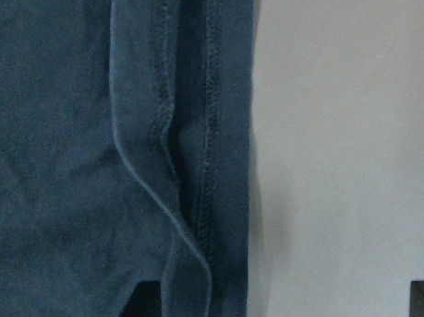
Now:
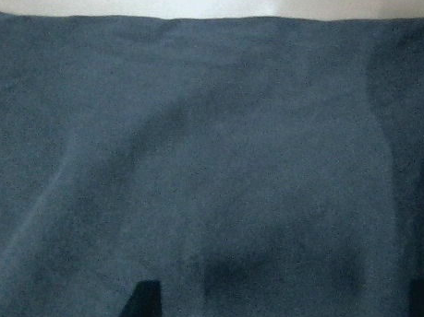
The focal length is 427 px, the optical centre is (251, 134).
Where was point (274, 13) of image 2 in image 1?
out of view
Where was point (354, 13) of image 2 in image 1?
out of view
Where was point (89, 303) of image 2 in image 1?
out of view
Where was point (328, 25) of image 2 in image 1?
out of view
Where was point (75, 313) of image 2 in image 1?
out of view
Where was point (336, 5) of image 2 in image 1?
out of view
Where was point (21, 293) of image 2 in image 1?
out of view
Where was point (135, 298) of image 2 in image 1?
on the gripper
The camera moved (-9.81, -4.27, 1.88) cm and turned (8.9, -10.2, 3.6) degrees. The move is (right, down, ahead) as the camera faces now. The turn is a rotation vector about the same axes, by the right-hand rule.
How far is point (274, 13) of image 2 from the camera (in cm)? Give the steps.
Same point in image 1: out of view, so can't triangulate
Depth ≈ 24.9 cm
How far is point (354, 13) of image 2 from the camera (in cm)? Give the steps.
Same point in image 1: out of view, so can't triangulate
Depth ≈ 24.2 cm
